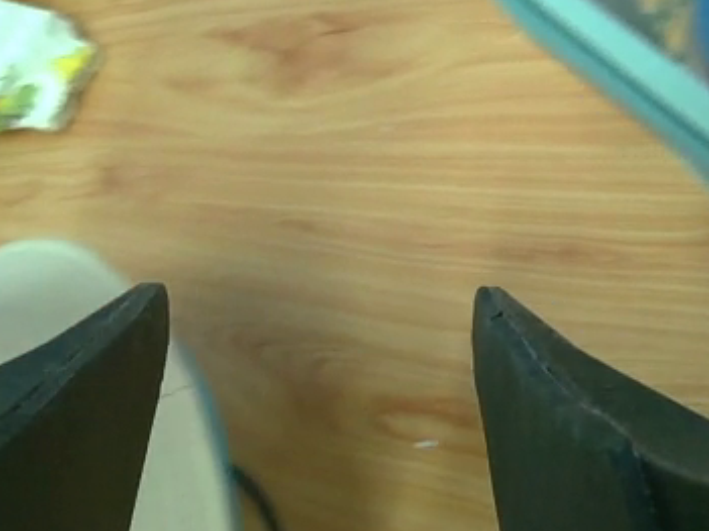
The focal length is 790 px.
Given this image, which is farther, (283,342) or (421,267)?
(283,342)

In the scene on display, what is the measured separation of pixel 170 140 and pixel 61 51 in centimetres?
15.3

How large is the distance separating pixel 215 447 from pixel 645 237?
0.603ft

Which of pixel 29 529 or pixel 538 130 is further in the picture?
pixel 538 130

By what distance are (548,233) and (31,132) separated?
45.0cm

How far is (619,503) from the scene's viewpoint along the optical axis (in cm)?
7.2

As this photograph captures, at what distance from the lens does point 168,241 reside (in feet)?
1.572

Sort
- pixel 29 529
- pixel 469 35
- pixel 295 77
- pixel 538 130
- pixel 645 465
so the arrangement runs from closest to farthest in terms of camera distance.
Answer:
1. pixel 645 465
2. pixel 29 529
3. pixel 538 130
4. pixel 469 35
5. pixel 295 77

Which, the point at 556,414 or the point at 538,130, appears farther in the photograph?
the point at 538,130

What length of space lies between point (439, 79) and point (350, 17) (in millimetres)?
86

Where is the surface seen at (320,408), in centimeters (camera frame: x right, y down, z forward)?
(-1.6, 6.7, 37.7)

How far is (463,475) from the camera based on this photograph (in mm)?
326

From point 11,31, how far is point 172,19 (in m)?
0.154

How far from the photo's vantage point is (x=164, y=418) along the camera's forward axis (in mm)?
266

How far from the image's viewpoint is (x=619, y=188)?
1.072 feet

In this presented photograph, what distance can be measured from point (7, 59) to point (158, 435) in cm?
45.3

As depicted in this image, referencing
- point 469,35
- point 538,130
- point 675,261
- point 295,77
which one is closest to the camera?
point 675,261

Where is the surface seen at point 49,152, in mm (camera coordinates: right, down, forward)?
(-232, -87, 591)

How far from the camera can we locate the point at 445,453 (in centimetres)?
33.4

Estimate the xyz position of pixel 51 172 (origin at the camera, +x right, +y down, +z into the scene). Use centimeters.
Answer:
(-22.6, -7.0, 58.0)

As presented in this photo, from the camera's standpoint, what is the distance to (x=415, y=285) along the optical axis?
36.9cm

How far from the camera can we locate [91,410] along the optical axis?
0.109 meters

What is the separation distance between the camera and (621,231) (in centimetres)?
32.0
